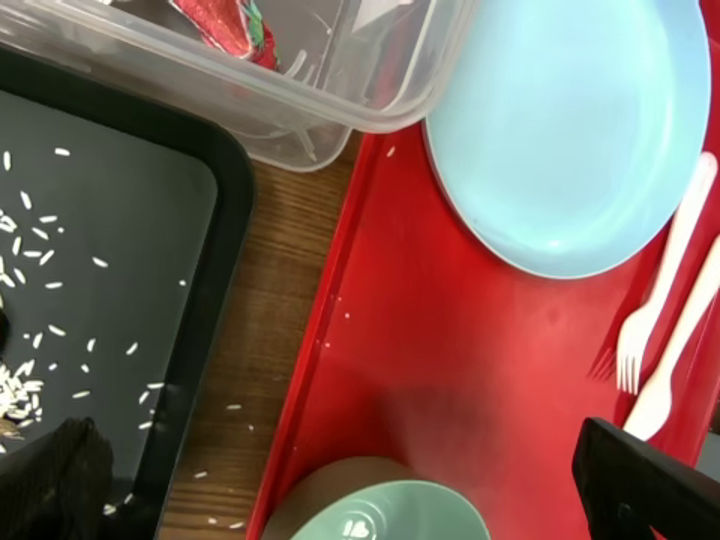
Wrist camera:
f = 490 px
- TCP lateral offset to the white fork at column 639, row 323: right by 7.4 inches
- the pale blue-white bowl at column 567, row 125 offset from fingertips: right by 4.9 inches, up by 1.1 inches, forward by 8.2 inches
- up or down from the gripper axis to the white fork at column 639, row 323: down
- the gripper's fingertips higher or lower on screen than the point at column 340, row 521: higher
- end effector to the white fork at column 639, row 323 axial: 7.4 inches
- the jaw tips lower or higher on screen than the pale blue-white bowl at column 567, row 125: lower
